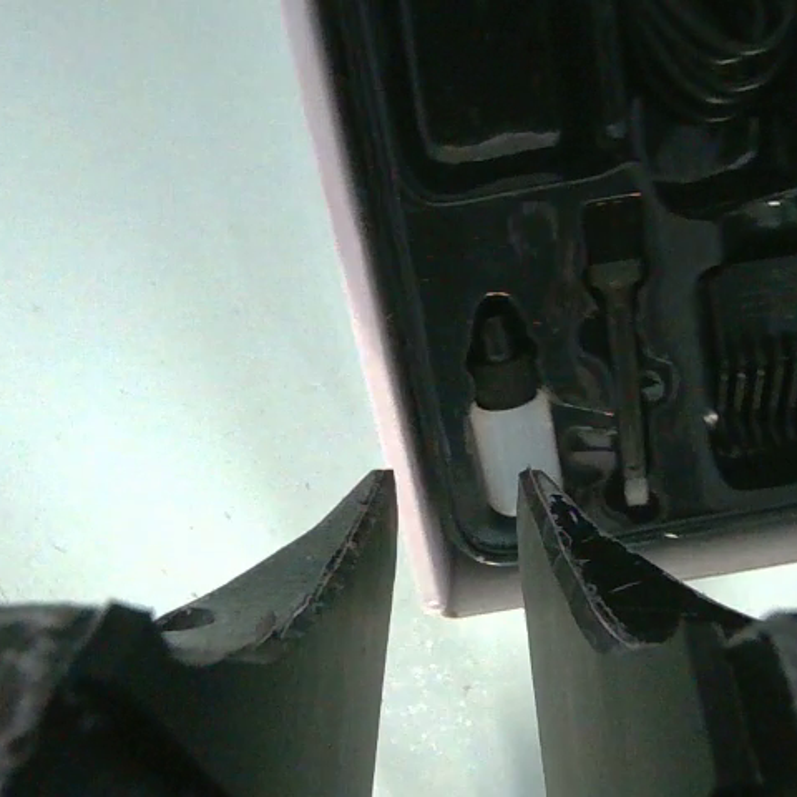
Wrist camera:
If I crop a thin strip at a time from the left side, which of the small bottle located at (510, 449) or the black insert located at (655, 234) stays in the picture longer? the black insert
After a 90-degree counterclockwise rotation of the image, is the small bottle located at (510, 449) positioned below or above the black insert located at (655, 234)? below
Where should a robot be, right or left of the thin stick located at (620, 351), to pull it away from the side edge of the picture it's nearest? left
